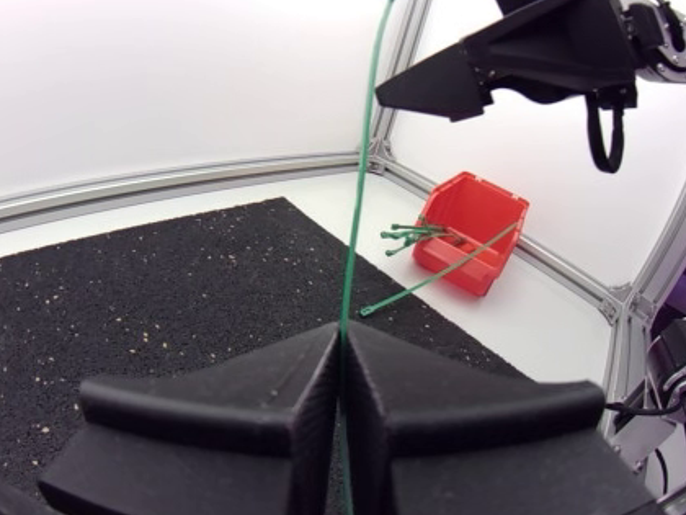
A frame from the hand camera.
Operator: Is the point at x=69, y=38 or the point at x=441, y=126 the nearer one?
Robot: The point at x=69, y=38
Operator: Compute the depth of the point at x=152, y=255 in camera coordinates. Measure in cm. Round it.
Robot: About 41cm
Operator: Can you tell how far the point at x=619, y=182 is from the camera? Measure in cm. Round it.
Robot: About 57cm
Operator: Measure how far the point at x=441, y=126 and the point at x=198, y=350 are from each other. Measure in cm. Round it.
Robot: About 72cm
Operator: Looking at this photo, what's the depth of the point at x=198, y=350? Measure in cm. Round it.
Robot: About 32cm
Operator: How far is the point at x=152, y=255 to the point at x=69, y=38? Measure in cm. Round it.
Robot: About 32cm
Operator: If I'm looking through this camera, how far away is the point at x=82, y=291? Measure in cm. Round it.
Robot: About 32cm
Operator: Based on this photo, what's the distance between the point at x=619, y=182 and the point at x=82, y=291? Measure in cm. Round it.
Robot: About 87cm
